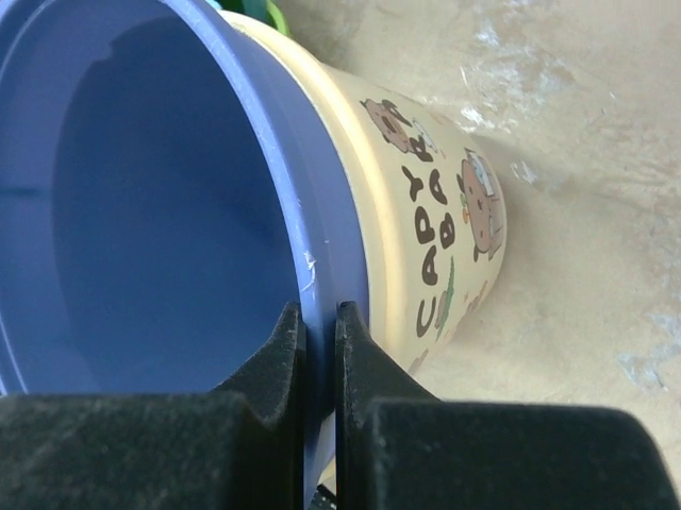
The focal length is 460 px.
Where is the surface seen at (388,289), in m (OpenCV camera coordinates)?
(0.016, 0.012, 0.160)

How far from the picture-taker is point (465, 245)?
237 mm

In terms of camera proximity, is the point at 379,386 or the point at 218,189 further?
the point at 218,189

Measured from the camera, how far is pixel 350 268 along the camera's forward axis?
139 millimetres

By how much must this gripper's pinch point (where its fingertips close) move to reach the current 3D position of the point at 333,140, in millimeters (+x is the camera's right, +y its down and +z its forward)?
(4, -55, 3)

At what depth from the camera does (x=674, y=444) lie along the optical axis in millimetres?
328

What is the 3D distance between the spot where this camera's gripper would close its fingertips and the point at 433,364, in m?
0.297

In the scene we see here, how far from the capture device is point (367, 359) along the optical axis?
94 millimetres

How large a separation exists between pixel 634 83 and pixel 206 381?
37.7 cm

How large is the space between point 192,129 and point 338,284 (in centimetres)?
17.0

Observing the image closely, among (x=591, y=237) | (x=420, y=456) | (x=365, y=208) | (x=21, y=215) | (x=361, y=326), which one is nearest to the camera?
(x=420, y=456)

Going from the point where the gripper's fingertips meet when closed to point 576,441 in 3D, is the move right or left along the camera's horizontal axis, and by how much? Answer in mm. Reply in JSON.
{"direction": "right", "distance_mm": 23}

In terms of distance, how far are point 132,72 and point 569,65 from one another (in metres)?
0.335

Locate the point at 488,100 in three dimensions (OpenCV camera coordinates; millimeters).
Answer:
(131, -137, 413)

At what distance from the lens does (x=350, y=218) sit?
0.146 meters

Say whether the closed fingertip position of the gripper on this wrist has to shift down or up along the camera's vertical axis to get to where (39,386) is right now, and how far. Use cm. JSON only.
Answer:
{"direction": "down", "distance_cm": 5.7}

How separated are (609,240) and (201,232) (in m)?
0.301

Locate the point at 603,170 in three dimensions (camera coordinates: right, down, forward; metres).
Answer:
(0.204, -0.066, 0.364)

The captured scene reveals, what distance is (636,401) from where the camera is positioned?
13.42 inches

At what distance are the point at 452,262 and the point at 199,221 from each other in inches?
6.23

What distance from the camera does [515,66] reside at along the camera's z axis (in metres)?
0.403

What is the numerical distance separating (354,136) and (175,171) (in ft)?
0.503

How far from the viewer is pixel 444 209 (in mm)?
208

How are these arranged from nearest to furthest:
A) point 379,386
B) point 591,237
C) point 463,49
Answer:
point 379,386 < point 591,237 < point 463,49

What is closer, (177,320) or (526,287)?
(177,320)

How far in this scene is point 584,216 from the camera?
367mm
